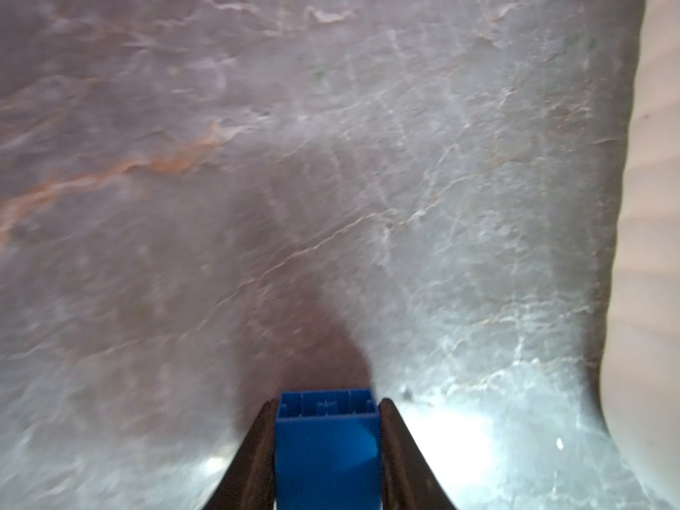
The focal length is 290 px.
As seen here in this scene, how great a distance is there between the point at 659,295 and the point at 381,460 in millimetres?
92

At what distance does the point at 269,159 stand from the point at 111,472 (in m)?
0.11

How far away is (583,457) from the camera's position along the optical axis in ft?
0.37

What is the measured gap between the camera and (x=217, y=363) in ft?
0.32

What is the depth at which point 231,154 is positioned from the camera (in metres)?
0.09

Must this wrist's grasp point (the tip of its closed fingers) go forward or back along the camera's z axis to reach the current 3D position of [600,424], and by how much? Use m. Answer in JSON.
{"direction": "forward", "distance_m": 0.020}

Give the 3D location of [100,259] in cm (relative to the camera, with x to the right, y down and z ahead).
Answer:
(-7.9, 0.1, 9.1)

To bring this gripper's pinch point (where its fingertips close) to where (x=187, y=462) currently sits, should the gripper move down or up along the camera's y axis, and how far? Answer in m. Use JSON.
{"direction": "down", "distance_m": 0.017}

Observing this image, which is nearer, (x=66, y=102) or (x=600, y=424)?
(x=66, y=102)

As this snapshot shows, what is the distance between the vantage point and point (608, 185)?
0.11 metres

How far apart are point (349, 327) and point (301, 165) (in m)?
0.06

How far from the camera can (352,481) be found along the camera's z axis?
0.08m

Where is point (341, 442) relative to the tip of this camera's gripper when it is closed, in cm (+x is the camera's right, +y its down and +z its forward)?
(0.5, -0.2, -1.4)

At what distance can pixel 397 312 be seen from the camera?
0.10 meters

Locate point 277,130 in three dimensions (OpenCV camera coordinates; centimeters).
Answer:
(-2.1, -3.9, 9.6)

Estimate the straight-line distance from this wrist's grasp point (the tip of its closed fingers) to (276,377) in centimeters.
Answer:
2.1

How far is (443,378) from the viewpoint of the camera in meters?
0.11

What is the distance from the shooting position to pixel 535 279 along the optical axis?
10.8cm

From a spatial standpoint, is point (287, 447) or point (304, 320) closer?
point (287, 447)

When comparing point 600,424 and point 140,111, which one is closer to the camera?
point 140,111

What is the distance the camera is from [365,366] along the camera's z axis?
10.3 centimetres

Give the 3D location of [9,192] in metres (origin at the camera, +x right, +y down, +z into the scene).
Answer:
(-0.106, -0.019, 0.087)

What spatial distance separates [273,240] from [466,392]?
8.7 cm

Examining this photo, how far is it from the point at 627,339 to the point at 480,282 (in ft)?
0.15

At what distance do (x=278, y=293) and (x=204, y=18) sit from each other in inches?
3.47
